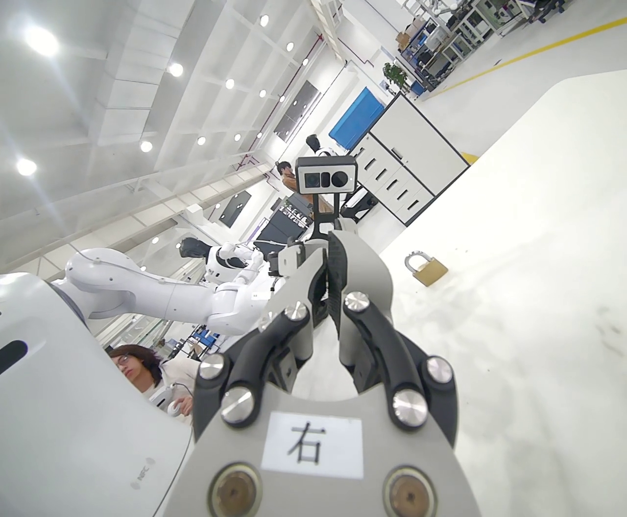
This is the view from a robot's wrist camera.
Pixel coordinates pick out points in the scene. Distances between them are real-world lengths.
Measured point to point, pixel (238,314) and pixel (456,494) are 0.544 meters apart.
The z-distance from the camera to pixel (238,314) is 0.539 meters.
Measured from the camera, pixel (456,494) is 0.047 meters away.
Looking through the camera, pixel (139,303) is about 0.499 meters away.
The Euclidean distance from pixel (98,242) to pixel (223,318) measures 5.417 meters.
The distance from the camera to pixel (223,318) is 0.539 meters.
The camera is separated from pixel (98,242) by 4.240 meters.
